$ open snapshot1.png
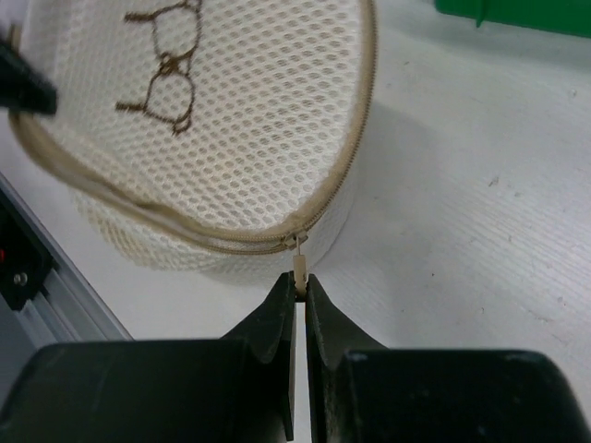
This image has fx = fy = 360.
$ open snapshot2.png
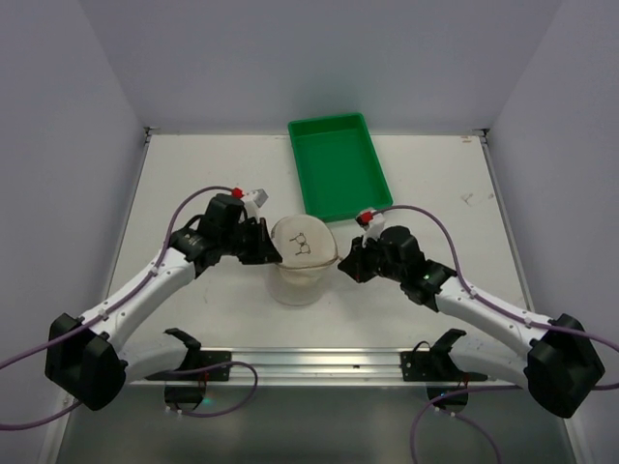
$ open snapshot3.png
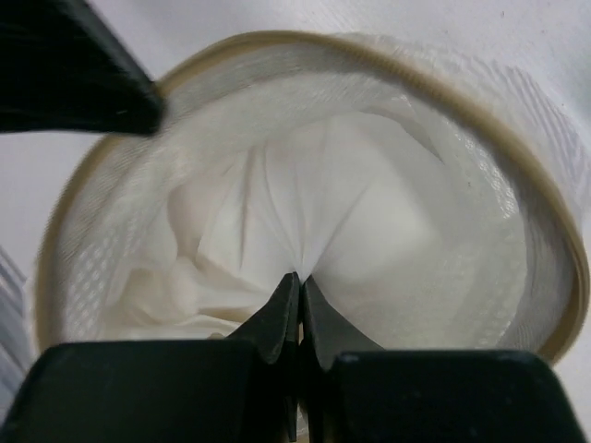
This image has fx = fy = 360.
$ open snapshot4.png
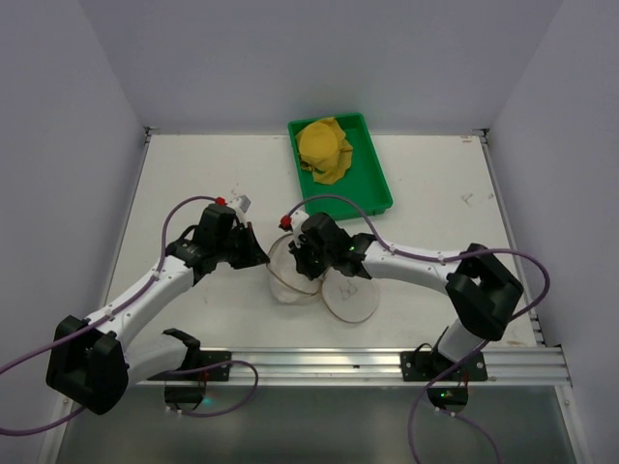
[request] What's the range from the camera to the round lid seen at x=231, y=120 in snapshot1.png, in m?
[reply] 0.142 meters
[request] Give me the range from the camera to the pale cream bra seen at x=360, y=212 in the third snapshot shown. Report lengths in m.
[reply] 0.193 meters
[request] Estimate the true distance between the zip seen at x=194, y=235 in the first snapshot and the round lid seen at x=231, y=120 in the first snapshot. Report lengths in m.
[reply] 0.048 meters
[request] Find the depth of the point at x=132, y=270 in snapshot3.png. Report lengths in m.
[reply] 0.161 meters
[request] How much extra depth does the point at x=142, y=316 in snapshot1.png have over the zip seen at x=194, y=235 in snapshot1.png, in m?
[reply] 0.176 meters
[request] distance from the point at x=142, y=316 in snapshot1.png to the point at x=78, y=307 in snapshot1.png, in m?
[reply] 0.083 meters
